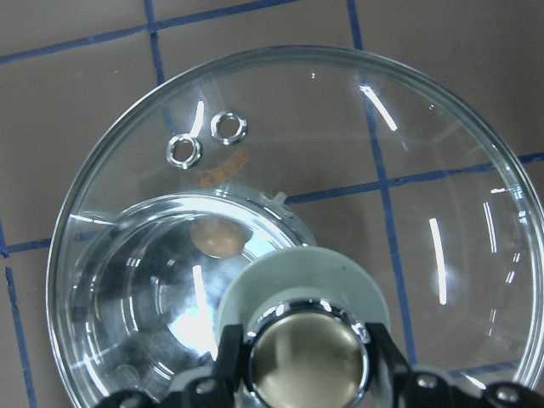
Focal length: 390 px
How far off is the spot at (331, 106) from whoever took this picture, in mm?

Estimated at 458 mm.

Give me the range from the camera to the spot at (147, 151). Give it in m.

0.216 m from the camera.

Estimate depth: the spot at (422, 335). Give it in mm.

464 mm from the camera.

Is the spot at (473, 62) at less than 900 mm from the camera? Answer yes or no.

yes

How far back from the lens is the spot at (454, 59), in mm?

Looks like 457 mm.

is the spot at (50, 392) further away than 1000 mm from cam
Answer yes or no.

no

